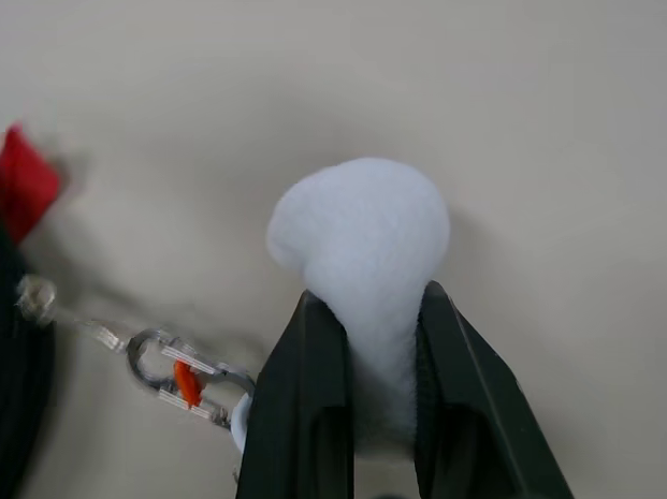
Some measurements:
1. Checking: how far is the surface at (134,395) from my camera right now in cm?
10.7 cm
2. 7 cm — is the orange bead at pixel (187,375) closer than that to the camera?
no
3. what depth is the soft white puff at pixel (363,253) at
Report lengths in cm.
6.9 cm
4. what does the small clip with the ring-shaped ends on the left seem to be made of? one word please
metal
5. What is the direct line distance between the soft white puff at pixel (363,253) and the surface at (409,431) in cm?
3.0 cm
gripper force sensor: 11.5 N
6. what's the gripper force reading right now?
the gripper force sensor reads 11.5 N.
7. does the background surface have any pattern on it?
no, it looks plain and smooth, with just some soft shadows on it.
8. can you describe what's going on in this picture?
a dark two-jaw gripper is holding something soft and white above a plain pale surface. off to the left there's a metal clip with a bit of orange on it, next to a dark object and something red at the edge of the frame.
